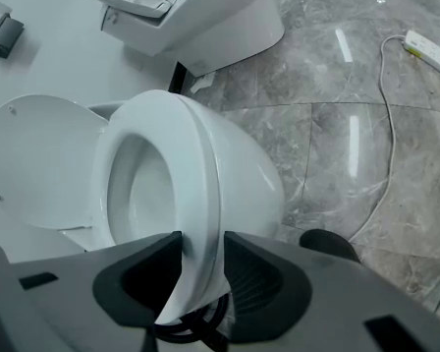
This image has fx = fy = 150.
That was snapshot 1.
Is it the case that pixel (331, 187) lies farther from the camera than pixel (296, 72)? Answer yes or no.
No.
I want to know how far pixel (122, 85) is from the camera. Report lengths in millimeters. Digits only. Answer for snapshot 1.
626
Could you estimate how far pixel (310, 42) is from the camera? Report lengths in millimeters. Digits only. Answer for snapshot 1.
414
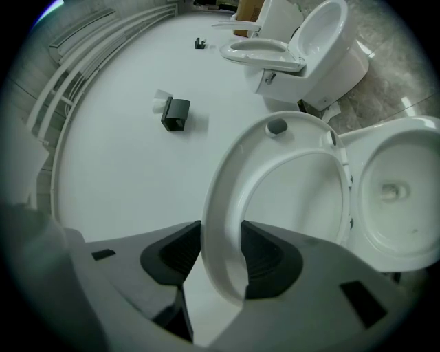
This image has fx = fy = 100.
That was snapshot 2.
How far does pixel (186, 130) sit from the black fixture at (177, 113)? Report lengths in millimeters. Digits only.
118
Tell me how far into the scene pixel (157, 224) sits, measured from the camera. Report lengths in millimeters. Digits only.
498
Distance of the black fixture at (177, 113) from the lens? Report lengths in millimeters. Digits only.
486
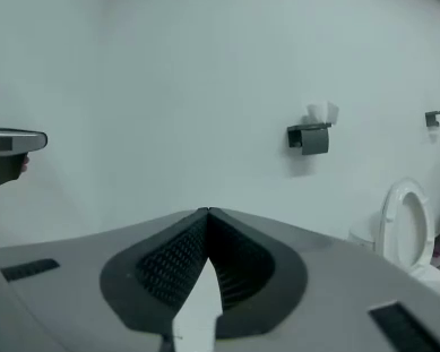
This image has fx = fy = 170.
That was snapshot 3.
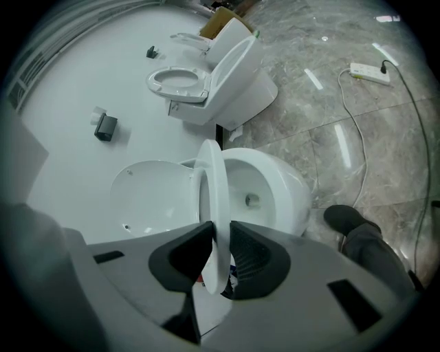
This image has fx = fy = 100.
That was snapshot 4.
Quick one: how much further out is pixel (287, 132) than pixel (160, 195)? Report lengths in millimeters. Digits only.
106
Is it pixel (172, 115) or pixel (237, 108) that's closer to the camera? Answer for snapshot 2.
pixel (172, 115)
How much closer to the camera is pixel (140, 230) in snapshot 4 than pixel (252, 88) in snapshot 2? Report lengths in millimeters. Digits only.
169
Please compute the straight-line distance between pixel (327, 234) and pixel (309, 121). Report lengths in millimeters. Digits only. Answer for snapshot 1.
344
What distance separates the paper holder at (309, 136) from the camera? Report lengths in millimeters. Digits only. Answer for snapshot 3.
688
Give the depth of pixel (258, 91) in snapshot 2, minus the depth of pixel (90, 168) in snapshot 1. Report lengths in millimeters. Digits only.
186
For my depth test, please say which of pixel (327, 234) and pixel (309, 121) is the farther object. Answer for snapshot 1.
pixel (309, 121)
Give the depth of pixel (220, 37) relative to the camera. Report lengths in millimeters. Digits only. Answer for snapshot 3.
703
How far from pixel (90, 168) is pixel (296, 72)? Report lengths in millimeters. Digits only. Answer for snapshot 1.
764
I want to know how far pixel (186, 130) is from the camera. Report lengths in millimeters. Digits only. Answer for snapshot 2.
583
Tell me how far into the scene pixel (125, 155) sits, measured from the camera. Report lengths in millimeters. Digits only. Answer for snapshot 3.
832
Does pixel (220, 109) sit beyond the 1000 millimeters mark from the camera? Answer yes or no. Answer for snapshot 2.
No.
